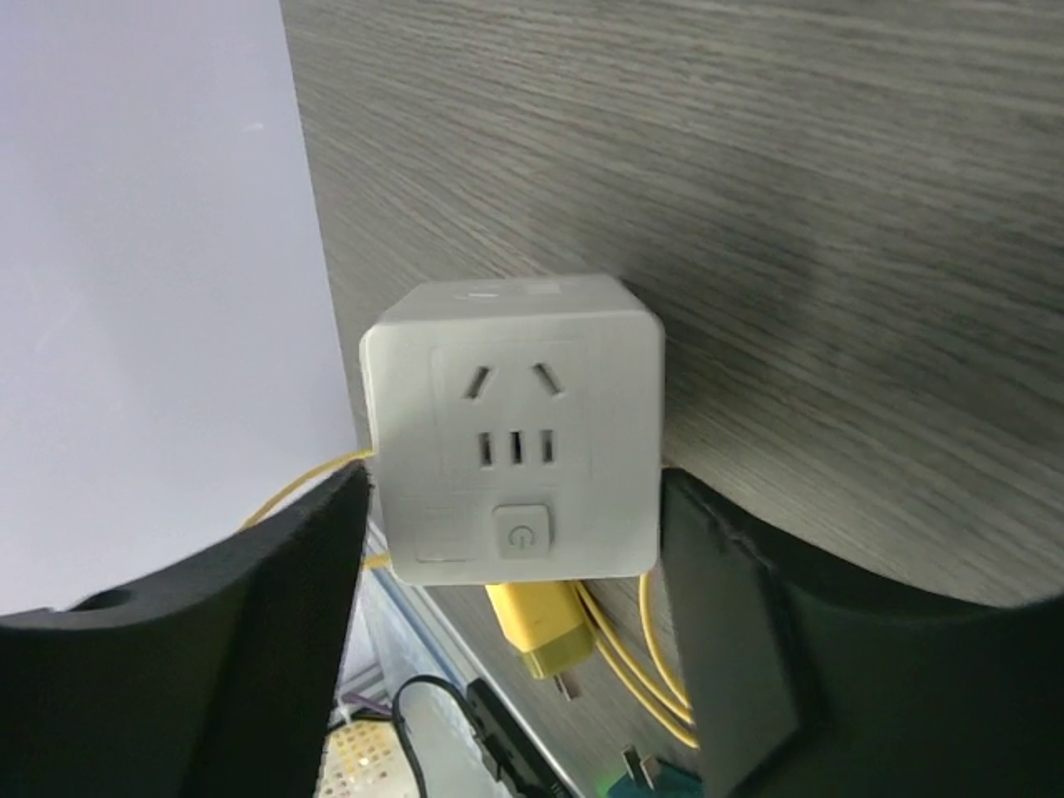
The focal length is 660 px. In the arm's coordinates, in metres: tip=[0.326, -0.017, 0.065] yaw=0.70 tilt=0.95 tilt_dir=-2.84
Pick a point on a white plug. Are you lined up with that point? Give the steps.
White plug: at (516, 389)
Where the gripper would land if lowered vertically: (518, 482)
Gap right in the picture ≈ 0.005 m
Gap up in the picture ≈ 0.028 m
Picture right, in the arm's axes = (cos(yaw), sin(yaw)) = (cos(0.70), sin(0.70)) = (0.765, 0.644)
Picture up, in the arm's axes = (-sin(yaw), cos(yaw)) = (-0.644, 0.765)
Move = gap right · picture right + gap up · picture up = 0.005 · (0.765, 0.644) + 0.028 · (-0.644, 0.765) = (-0.014, 0.025) m
New position = tip + move = (0.326, -0.017) + (-0.014, 0.025) = (0.312, 0.008) m
Length of the move = √((-0.014)² + 0.025²) = 0.029 m
Lined up (within 0.02 m)? 0.029 ≥ 0.02, so no
